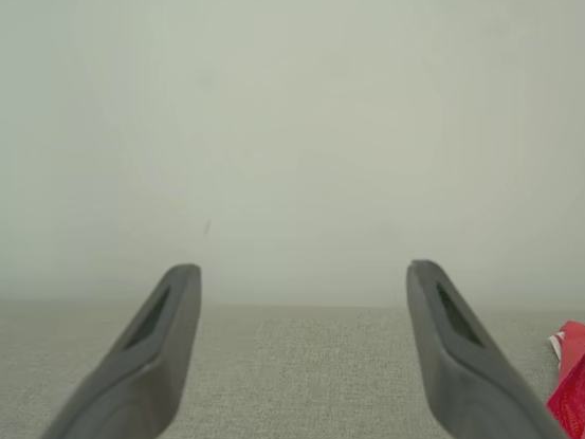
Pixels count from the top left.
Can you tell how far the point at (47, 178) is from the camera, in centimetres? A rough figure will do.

55 cm.

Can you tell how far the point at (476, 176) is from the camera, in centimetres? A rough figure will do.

48 cm.

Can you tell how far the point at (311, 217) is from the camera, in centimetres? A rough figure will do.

52 cm.

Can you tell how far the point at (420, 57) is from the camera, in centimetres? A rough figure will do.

45 cm.

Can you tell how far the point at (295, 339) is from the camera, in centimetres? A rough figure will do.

36 cm.

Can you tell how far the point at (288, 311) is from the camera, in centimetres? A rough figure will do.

40 cm.

